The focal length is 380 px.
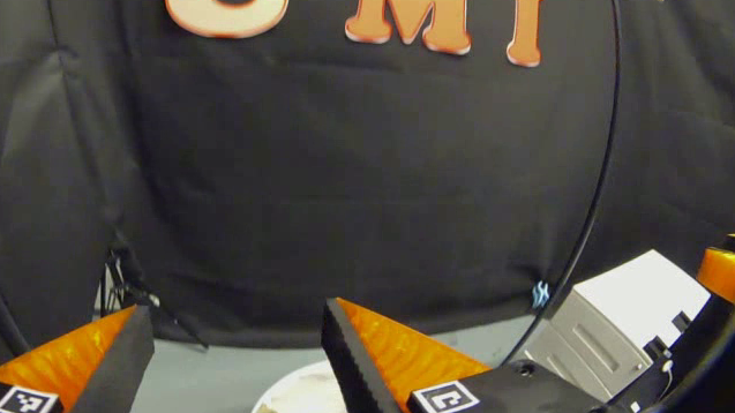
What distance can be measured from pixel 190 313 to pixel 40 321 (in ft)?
1.848

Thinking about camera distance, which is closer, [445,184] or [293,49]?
[293,49]

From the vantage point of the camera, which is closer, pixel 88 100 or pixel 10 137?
pixel 10 137

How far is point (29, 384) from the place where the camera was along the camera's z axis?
0.058 m

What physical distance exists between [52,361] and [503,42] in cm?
105.4

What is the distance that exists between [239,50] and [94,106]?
405mm

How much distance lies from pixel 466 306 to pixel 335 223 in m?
0.663

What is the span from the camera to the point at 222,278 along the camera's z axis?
3.506 feet

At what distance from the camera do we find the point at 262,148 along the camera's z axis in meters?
0.874

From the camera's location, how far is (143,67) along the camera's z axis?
2.312ft

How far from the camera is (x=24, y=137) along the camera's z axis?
50.8cm

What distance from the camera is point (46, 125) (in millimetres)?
564

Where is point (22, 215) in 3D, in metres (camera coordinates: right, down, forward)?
(-0.711, 0.062, 0.533)

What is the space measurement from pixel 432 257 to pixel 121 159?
953mm

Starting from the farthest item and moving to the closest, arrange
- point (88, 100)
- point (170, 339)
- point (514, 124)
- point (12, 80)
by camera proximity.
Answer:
point (170, 339) → point (514, 124) → point (88, 100) → point (12, 80)

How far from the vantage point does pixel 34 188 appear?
0.558m

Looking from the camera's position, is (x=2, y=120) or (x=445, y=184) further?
(x=445, y=184)

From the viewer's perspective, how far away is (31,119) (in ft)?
1.696

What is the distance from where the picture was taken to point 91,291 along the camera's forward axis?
2.627 ft

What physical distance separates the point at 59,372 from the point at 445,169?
38.78 inches

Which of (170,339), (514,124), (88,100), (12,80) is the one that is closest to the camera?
(12,80)

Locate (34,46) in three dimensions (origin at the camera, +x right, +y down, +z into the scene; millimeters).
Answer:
(-684, -373, 468)

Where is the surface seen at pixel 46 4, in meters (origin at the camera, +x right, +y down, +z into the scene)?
(-0.675, -0.502, 0.459)
